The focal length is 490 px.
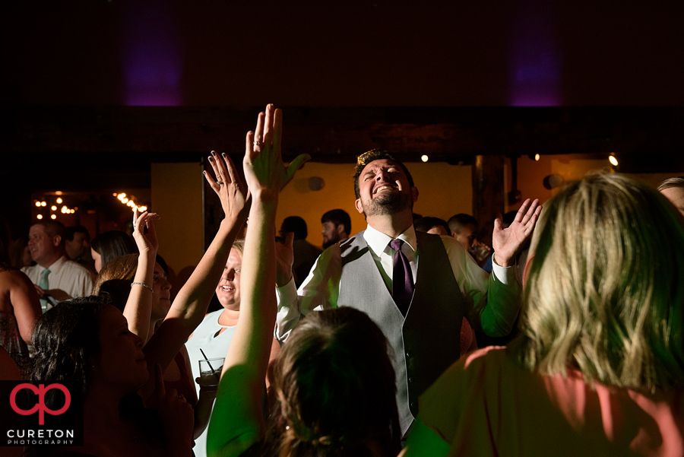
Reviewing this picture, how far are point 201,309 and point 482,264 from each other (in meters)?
2.67

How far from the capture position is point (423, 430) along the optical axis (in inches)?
26.2

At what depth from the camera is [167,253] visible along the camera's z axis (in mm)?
5840

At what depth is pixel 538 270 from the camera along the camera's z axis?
0.69 m

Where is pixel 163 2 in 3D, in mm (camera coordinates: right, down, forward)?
(-1122, -1421, 3107)

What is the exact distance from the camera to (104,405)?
104cm

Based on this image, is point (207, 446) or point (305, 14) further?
point (305, 14)

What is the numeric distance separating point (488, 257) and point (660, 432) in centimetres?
283

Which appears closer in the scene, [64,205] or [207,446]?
[207,446]

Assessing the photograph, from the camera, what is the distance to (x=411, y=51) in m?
3.71

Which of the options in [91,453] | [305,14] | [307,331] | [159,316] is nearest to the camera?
[307,331]

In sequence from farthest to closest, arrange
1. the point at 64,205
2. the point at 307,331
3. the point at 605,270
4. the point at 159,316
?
the point at 64,205, the point at 159,316, the point at 307,331, the point at 605,270

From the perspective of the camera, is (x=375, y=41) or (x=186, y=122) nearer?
(x=375, y=41)

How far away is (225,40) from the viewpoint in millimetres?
3547

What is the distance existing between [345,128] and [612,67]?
86.0 inches

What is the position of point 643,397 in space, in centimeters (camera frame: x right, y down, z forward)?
(39, 22, 64)

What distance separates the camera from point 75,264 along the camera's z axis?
3176 mm

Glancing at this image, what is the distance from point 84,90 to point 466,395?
447 centimetres

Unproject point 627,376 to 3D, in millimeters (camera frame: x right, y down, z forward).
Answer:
(365, 190, 632)

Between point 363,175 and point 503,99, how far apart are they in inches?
116

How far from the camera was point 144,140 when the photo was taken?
422cm

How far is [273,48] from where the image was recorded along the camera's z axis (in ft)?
12.0

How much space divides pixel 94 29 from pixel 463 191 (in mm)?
4581
